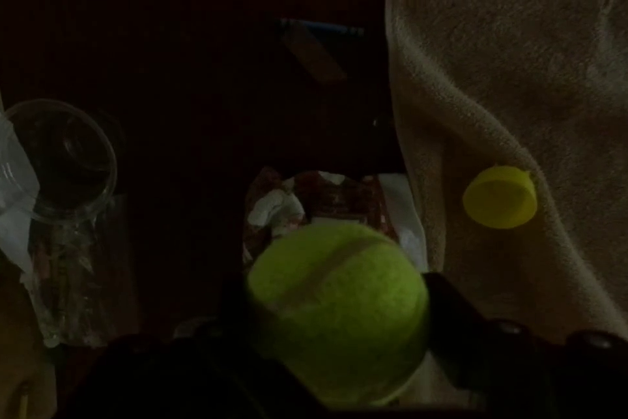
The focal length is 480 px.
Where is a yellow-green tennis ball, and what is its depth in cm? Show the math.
Position in the image: (337, 285)
Edge pixels: (267, 249), (416, 368)
Size in pixels = sqrt((416 - 267)**2 + (368 - 249)**2) = 191 px
True size ~ 5.7 cm
Distance from the camera = focal length * true size / size in pixels = 480 * 5.7 / 191 = 14.3 cm
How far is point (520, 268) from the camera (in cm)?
47.3
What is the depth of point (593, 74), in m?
0.419
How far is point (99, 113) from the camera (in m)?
0.451
